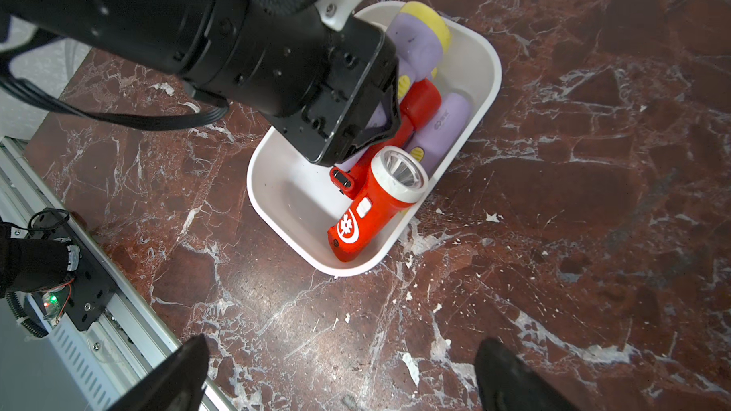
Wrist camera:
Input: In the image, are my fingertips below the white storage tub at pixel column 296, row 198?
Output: Yes.
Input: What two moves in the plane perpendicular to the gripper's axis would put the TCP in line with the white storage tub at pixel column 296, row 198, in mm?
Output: 54 mm to the left; 62 mm down.
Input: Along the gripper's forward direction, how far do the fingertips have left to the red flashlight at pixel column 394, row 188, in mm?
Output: About 122 mm.
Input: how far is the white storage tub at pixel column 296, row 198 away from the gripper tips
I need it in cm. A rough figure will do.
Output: About 24 cm.
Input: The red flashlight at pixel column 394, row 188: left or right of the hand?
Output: Right.
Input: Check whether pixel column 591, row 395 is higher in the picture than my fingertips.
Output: No.
